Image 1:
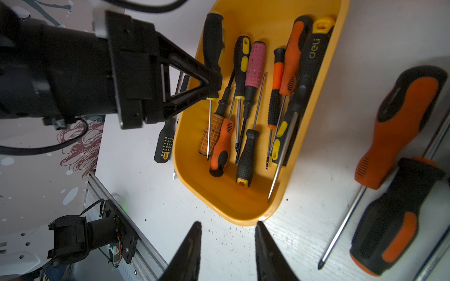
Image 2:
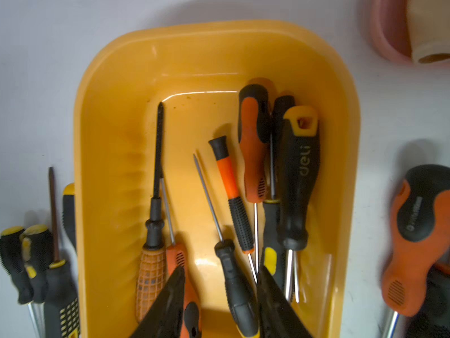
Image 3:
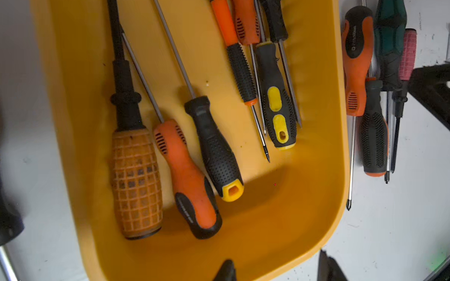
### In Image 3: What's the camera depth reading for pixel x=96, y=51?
177 mm.

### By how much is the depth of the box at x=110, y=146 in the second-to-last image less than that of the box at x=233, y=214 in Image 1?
38 mm.

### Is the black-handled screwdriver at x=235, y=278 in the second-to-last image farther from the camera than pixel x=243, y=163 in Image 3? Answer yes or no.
No.

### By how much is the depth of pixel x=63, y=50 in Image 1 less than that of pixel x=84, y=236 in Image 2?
33 mm.

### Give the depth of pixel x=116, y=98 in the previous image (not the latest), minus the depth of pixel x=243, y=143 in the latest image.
-85 mm.

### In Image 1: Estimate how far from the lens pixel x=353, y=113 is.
165 mm.

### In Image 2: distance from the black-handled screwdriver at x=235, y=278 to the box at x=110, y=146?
138 mm.

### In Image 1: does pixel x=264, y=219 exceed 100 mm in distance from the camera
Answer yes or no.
Yes.

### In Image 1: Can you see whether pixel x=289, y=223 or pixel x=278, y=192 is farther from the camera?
Pixel x=289, y=223.

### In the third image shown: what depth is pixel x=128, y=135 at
171 mm.

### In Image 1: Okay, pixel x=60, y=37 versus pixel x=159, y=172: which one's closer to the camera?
Pixel x=60, y=37.

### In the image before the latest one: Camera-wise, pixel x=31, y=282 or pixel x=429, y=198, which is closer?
Pixel x=429, y=198.

